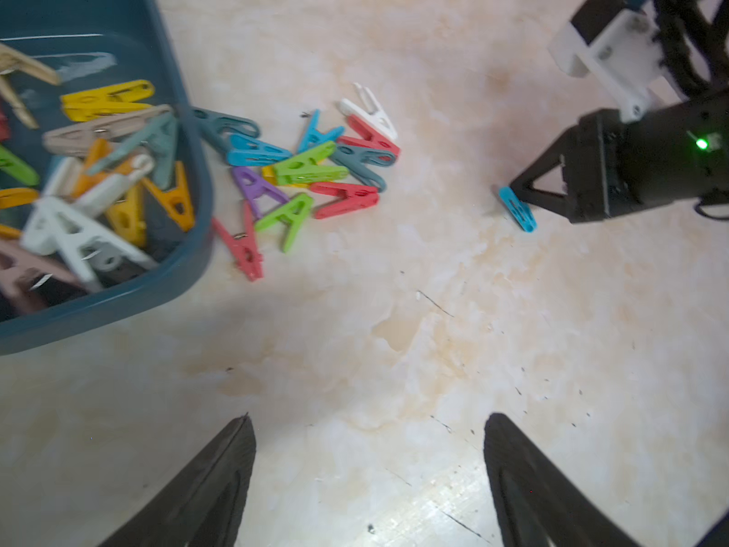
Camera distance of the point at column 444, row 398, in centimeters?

22.7

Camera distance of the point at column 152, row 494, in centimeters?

16.8

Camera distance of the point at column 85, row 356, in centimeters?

17.9

